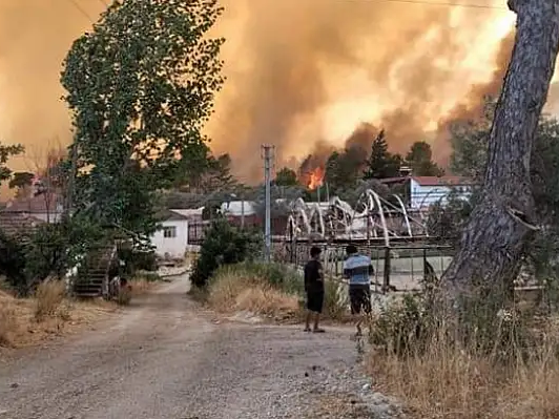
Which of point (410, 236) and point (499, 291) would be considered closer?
point (499, 291)

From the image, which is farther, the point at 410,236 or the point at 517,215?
the point at 410,236

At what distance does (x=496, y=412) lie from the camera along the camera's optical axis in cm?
616

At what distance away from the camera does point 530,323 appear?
7.65m

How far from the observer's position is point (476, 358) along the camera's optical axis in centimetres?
731

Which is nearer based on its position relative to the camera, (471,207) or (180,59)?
(471,207)

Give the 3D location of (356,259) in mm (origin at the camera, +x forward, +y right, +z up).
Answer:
(15779, 1553, -1014)

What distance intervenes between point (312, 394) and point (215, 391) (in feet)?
3.63

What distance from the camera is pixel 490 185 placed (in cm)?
1003

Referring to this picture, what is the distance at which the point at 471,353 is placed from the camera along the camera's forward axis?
7423mm

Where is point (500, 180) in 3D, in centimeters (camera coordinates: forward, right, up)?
(999, 282, 37)

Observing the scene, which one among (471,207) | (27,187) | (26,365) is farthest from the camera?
(27,187)

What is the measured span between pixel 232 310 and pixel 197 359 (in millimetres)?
12576

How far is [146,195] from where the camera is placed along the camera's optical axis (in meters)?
37.3

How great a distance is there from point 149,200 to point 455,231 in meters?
21.7

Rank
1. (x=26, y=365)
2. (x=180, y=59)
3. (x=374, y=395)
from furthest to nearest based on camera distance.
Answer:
(x=180, y=59) → (x=26, y=365) → (x=374, y=395)

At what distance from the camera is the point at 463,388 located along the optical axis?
6.70 metres

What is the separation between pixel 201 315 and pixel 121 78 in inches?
584

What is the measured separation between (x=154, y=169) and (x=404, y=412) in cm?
3123

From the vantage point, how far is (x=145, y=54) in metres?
34.8

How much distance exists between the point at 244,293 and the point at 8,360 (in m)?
13.2

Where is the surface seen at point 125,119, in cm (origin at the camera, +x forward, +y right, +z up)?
(3542, -695, 408)

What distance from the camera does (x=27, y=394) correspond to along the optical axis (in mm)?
8371
